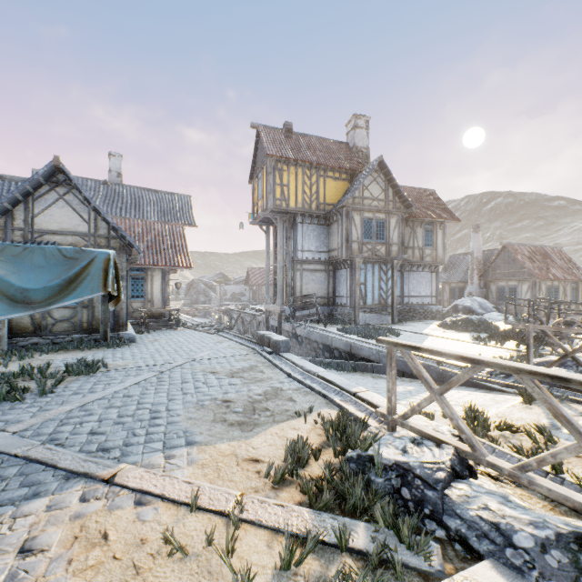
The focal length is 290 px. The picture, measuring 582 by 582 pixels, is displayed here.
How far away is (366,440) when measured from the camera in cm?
318

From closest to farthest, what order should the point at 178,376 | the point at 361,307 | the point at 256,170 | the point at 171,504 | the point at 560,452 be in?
the point at 560,452
the point at 171,504
the point at 178,376
the point at 361,307
the point at 256,170

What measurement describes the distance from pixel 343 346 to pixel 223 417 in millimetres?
7760

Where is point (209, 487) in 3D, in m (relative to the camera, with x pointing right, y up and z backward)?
(-0.82, -1.98, -2.92)

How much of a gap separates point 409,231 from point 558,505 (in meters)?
19.2

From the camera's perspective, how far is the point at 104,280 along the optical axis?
7.79m

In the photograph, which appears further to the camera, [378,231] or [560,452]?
[378,231]

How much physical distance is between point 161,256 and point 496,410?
54.2 feet

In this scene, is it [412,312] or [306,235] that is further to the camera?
[412,312]

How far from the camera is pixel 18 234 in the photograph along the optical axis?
9828 mm

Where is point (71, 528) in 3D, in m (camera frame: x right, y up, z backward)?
(-1.86, -2.01, -2.46)

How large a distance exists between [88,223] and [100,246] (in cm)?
93

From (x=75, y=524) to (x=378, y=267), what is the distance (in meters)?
17.6

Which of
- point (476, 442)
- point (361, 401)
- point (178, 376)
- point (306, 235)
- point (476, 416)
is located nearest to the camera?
point (476, 442)

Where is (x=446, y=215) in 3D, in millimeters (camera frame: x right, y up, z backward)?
(11029, 5305, -20578)

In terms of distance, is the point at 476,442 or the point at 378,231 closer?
the point at 476,442

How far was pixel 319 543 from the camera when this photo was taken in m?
2.33

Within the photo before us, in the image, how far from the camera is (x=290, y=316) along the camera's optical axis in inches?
689

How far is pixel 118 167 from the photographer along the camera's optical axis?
868 inches

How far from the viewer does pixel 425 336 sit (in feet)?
43.2

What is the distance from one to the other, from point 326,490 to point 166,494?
154cm

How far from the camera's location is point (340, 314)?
60.6 feet

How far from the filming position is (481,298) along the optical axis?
24172mm
